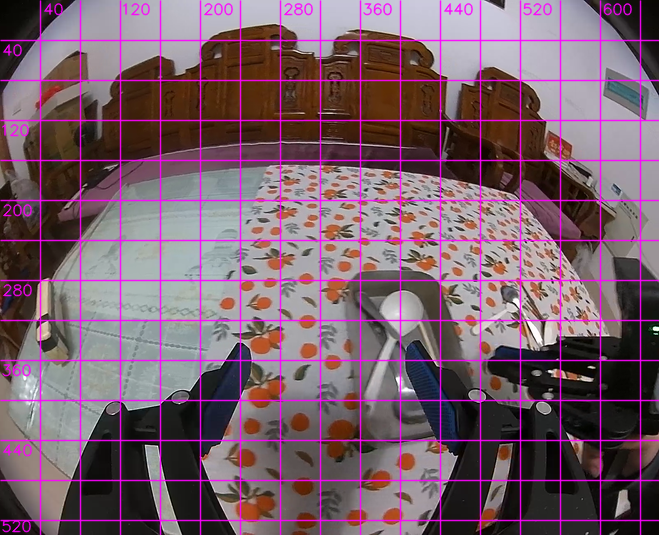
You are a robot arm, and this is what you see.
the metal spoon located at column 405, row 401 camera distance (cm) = 25.0
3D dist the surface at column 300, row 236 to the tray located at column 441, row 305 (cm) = 26.6
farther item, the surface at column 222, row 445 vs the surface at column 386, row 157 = surface at column 386, row 157
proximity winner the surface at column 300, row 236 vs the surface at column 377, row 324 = surface at column 377, row 324
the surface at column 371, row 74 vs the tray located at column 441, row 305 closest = tray located at column 441, row 305
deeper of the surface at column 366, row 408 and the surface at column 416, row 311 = surface at column 416, row 311
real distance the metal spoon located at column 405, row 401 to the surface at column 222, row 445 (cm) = 20.8
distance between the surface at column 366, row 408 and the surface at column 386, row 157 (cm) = 106.2
